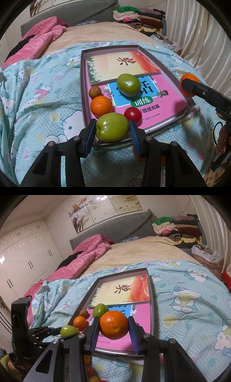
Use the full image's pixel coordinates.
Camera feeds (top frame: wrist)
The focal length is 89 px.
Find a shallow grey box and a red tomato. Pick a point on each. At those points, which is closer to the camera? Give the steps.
Shallow grey box: at (82, 80), depth ≈ 18.2 cm
Red tomato: at (132, 115), depth ≈ 13.5 cm
Comparison: 13.5 < 18.2
Closer to the camera: red tomato
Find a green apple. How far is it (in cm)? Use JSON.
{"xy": [112, 126], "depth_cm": 9.4}
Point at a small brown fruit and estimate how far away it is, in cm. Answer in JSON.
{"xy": [95, 92], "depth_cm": 16.3}
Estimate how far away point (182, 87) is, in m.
0.104
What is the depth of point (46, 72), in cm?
22.9
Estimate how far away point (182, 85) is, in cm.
10.3
